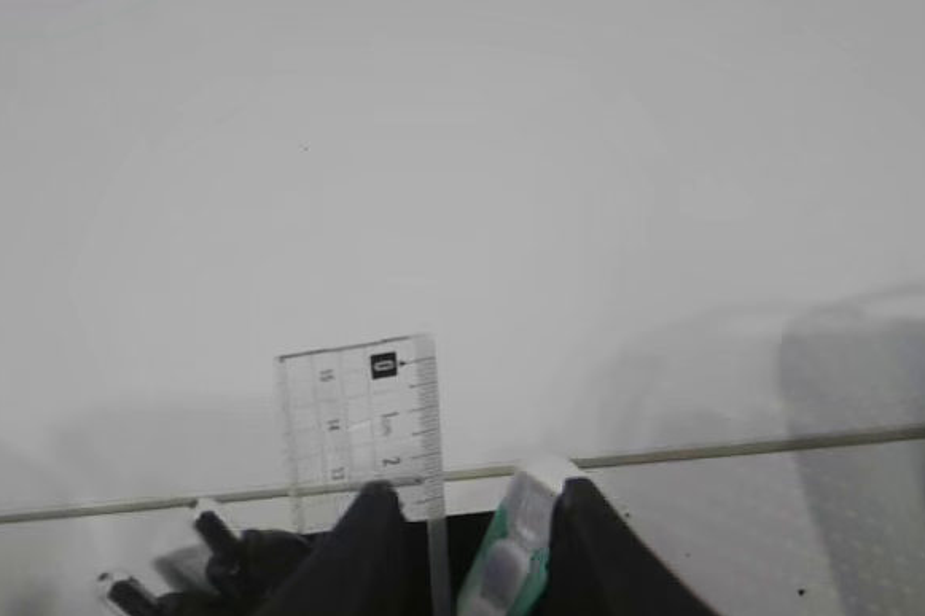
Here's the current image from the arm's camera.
The green-and-white knife handle at pixel (500, 575) lies ahead of the gripper tips, along the gripper axis, by 2.0 cm.
To line the gripper up with the green-and-white knife handle at pixel (500, 575), it should move 0.6 cm right and 3.2 cm down.
